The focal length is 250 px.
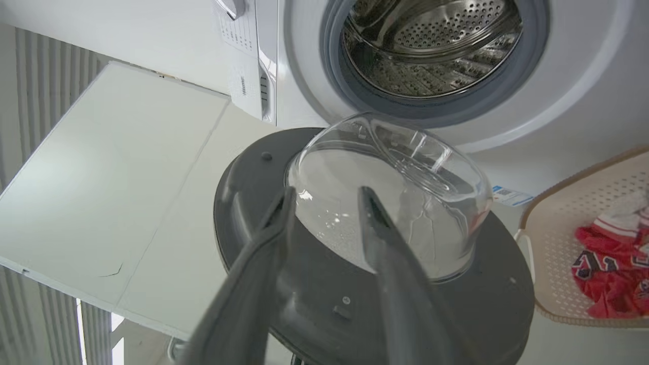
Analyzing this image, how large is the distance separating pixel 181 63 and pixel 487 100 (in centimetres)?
152.7

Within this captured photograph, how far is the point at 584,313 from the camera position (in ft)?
1.356

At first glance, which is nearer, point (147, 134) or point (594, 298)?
point (594, 298)

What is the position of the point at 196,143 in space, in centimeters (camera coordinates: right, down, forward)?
(-69.5, -19.2, 137.8)

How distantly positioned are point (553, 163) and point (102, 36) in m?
2.089

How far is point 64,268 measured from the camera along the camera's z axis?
1103mm

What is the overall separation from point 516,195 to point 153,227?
4.650 ft

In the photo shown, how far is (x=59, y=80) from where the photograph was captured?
1650mm

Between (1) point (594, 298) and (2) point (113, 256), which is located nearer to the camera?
(1) point (594, 298)

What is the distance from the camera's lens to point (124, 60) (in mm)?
1498

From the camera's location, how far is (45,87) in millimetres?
1623

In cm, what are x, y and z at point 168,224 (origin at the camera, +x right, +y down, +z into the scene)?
(-72.8, 22.2, 116.9)

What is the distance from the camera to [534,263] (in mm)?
468

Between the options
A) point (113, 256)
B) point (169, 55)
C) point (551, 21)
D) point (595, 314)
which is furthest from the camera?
point (169, 55)

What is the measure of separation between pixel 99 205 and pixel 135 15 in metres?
0.943

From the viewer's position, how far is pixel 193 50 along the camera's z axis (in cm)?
128.0

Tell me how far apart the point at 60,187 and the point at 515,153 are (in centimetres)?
182.0

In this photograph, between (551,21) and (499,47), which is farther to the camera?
(499,47)

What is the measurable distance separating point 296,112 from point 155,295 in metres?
1.084

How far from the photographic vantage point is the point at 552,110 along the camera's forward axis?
0.411 meters

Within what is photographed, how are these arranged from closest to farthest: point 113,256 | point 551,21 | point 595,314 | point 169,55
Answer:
point 551,21 < point 595,314 < point 113,256 < point 169,55

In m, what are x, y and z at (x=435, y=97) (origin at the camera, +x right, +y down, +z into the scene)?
(0.240, -0.171, 0.529)

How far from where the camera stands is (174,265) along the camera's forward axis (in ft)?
3.607
